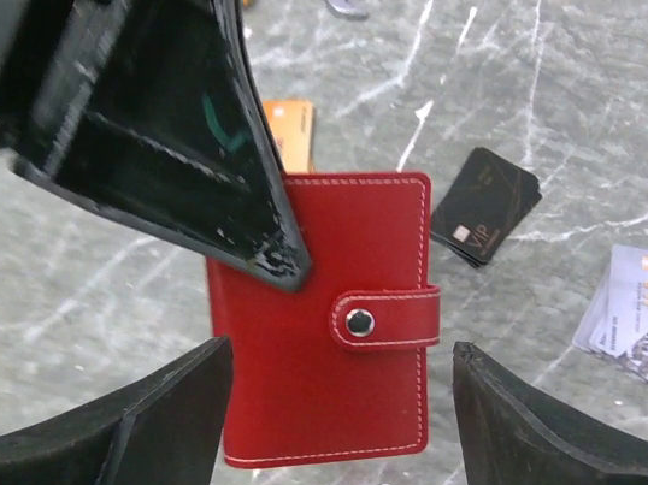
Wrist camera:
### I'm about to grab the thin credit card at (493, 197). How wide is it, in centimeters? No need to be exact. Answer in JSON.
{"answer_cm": 6}

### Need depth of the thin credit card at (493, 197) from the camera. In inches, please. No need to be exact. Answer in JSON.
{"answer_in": 16}

